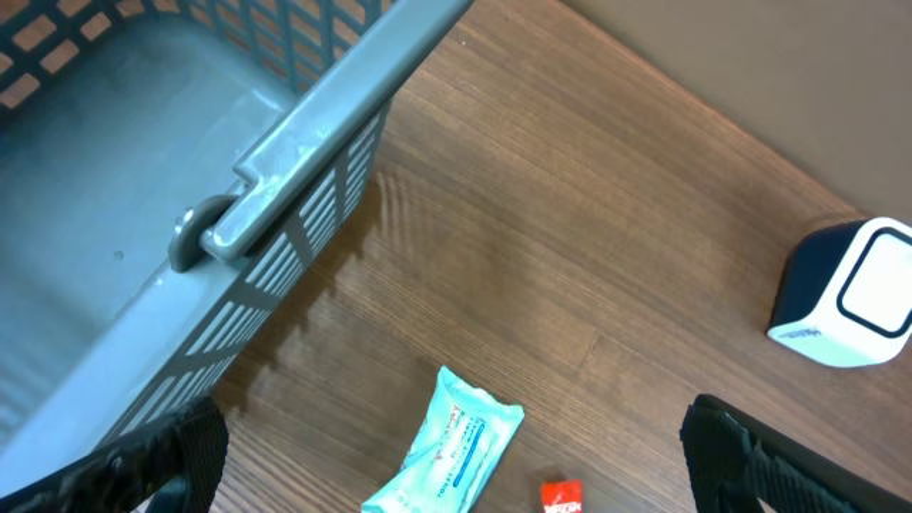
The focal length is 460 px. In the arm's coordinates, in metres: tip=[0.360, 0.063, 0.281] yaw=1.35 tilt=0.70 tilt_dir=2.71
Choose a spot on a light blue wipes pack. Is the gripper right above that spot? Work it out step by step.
Light blue wipes pack: at (470, 425)
Spot straight below the gripper: (390, 378)
Offset right in the picture ≈ 0.062 m
Offset up in the picture ≈ -0.034 m
Picture right, in the arm's axes = (cos(yaw), sin(yaw)) = (cos(1.35), sin(1.35)) = (0.219, 0.976)
Picture up, in the arm's axes = (-sin(yaw), cos(yaw)) = (-0.976, 0.219)
Move = offset right · picture right + offset up · picture up = 0.062 · (0.219, 0.976) + (-0.034) · (-0.976, 0.219) = (0.047, 0.053) m
New position = tip + move = (0.360, 0.063) + (0.047, 0.053) = (0.407, 0.116) m
Distance to move = √(0.047² + 0.053²) = 0.071 m
Lined up (within 0.02 m)? 0.071 ≥ 0.02, so no
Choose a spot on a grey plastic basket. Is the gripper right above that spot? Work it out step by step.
Grey plastic basket: at (153, 101)
Spot straight below the gripper: (390, 378)
Offset right in the picture ≈ -0.197 m
Offset up in the picture ≈ 0.209 m
Picture right, in the arm's axes = (cos(yaw), sin(yaw)) = (cos(1.35), sin(1.35)) = (0.219, 0.976)
Picture up, in the arm's axes = (-sin(yaw), cos(yaw)) = (-0.976, 0.219)
Move = offset right · picture right + offset up · picture up = -0.197 · (0.219, 0.976) + 0.209 · (-0.976, 0.219) = (-0.247, -0.147) m
New position = tip + move = (0.360, 0.063) + (-0.247, -0.147) = (0.113, -0.084) m
Distance to move = √((-0.247)² + (-0.147)²) = 0.287 m
Lined up (within 0.02 m)? 0.287 ≥ 0.02, so no
